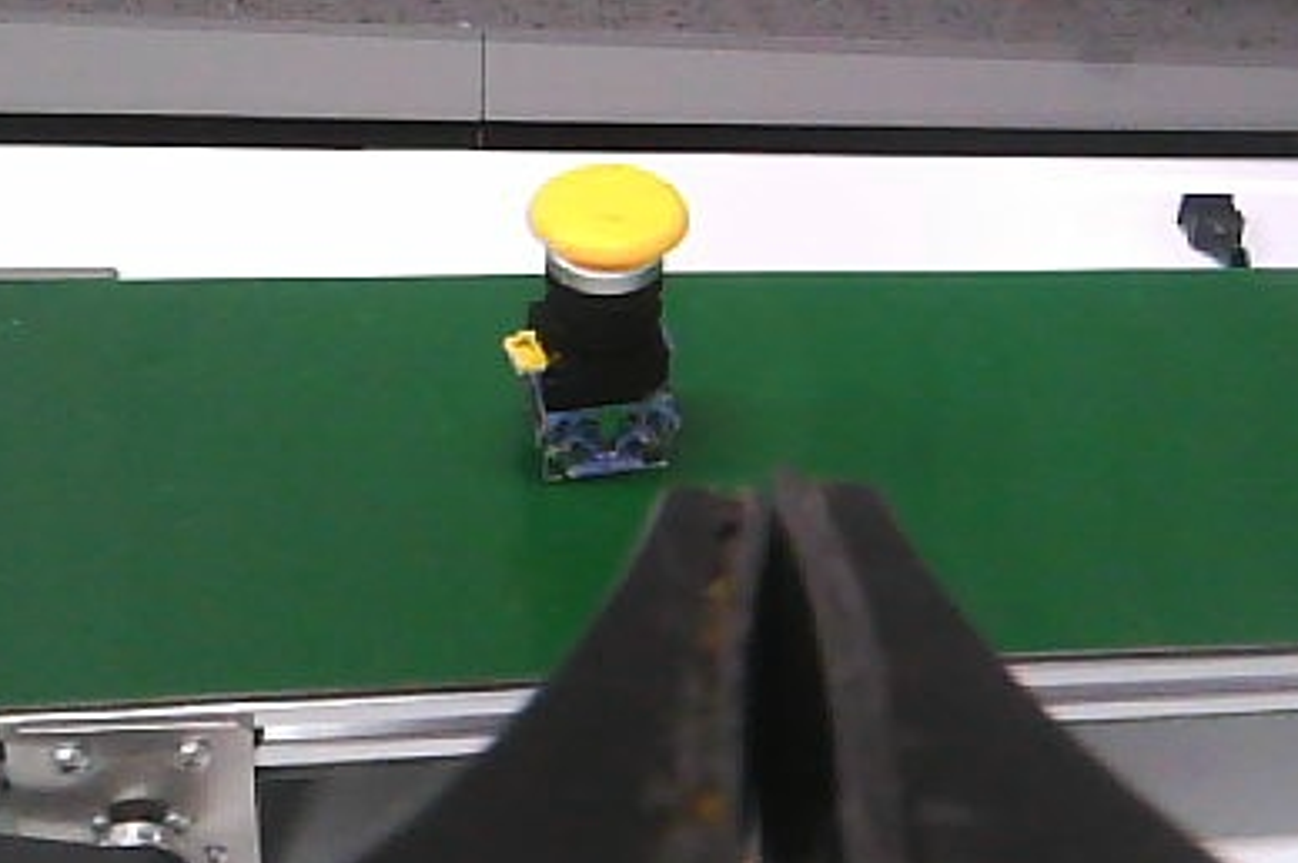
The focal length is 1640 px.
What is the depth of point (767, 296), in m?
0.48
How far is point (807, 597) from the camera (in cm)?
9.9
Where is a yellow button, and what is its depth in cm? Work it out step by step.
Location: (610, 215)
Opposite edges: (530, 219), (687, 219)
Size in pixels = 687 − 530 = 157 px
Actual size ≈ 3.7 cm
Distance from the camera = focal length × actual size / size in pixels = 1640 × 3.7 / 157 = 38.6 cm
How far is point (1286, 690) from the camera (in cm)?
39.0
